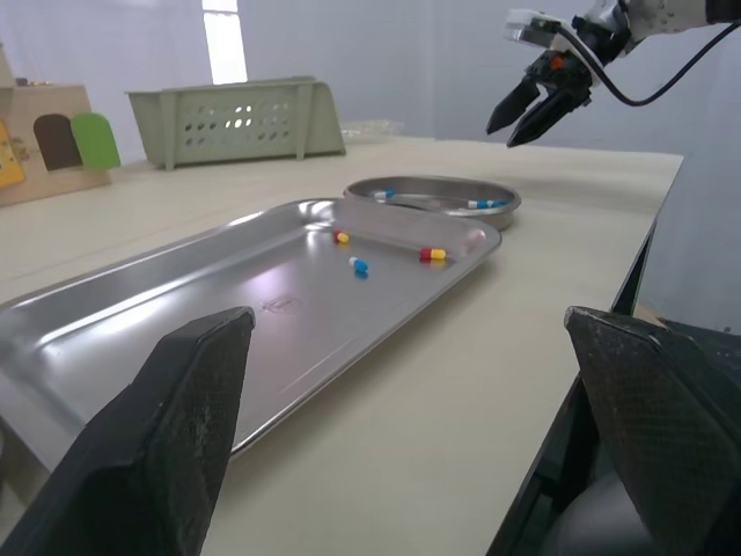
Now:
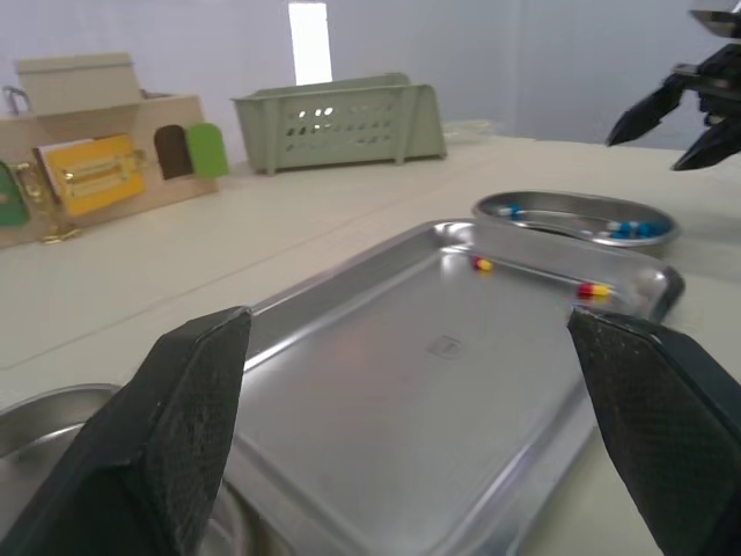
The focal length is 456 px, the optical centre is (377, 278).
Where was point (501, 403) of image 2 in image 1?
[313, 345]
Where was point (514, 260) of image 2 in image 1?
[373, 233]
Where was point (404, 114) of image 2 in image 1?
[301, 110]
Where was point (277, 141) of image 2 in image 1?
[175, 136]
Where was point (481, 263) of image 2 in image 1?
[340, 236]
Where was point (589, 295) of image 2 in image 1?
[430, 259]
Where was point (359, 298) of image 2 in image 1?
[216, 269]
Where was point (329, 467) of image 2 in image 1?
hidden
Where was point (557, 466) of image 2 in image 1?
[317, 377]
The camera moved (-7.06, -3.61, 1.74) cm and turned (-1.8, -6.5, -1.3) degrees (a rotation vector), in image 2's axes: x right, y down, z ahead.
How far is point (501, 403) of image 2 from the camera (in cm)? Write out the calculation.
Same point in image 1: (313, 345)
Lens distortion: small
Without the rotation = (313, 345) rotated by (1.8, 6.5, 1.3) degrees = (364, 329)
Shift in x = 364 - 501 = -137 px
Pixels from centre = 364 - 377 = -13 px
Depth = (focal length × move right - pixels from centre × move ahead) / shift = (456 × (-7.06) - (-13) × 1.74) / (-137) = (-3219.36 - (-22.62)) / (-137) = -3196.74 / (-137) = 23.3 cm
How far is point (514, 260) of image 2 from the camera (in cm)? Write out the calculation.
Same point in image 1: (373, 233)
Lens distortion: small
Without the rotation = (373, 233) rotated by (1.8, 6.5, 1.3) degrees = (426, 219)
Shift in x = 426 - 514 = -88 px
Pixels from centre = 426 - 377 = 49 px
Depth = (focal length × move right - pixels from centre × move ahead) / shift = (456 × (-7.06) - 49 × 1.74) / (-88) = (-3219.36 - 85.26) / (-88) = -3304.62 / (-88) = 37.6 cm
